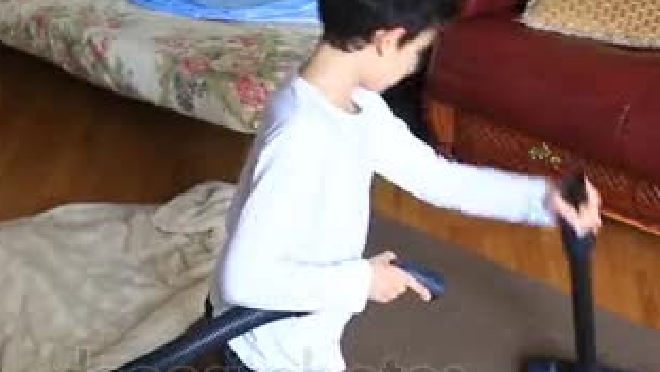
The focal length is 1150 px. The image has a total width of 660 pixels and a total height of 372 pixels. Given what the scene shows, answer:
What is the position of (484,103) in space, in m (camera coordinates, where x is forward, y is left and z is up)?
(2.64, -0.35, 0.19)

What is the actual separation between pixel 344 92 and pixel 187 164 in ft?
4.88

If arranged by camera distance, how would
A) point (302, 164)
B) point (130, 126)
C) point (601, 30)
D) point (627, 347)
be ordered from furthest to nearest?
1. point (130, 126)
2. point (601, 30)
3. point (627, 347)
4. point (302, 164)

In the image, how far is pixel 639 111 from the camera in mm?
2393

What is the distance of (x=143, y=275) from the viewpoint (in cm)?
236

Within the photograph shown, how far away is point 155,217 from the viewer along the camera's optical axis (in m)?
2.49

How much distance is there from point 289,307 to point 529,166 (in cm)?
140

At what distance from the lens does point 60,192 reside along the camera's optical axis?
2.82 m

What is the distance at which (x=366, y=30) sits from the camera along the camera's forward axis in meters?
1.38

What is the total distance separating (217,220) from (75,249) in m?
0.31

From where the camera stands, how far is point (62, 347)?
2153 mm

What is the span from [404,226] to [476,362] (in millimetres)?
524

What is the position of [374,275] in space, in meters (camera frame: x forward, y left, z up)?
(1.44, -0.06, -0.11)

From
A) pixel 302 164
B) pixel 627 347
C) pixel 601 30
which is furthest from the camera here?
pixel 601 30

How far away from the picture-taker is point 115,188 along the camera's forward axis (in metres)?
2.82

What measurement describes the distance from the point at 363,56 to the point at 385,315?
0.97 meters

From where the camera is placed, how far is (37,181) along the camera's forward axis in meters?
2.88

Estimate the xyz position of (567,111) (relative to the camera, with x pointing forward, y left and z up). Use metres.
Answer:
(2.47, -0.50, 0.16)

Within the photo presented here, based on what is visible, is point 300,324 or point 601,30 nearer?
point 300,324

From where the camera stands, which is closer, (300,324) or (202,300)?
(300,324)

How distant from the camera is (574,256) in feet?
6.10

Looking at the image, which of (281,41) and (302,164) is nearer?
(302,164)

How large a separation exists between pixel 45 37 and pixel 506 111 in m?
1.24
